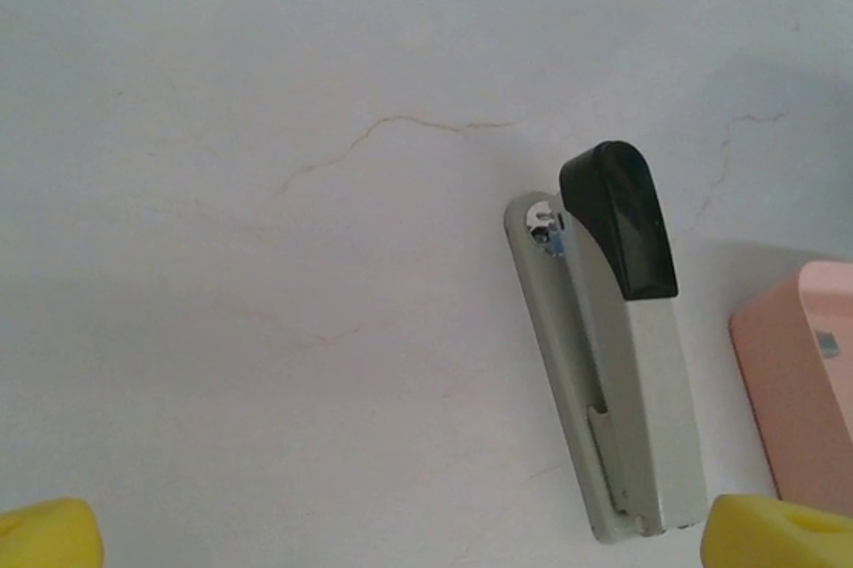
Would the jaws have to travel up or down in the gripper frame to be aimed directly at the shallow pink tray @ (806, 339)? down
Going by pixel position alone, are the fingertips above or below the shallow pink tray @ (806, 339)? below
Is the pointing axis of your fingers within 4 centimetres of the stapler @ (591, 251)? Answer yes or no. no
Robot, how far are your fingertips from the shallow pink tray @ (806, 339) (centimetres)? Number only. 24.0
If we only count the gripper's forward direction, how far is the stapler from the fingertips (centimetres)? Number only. 14.5
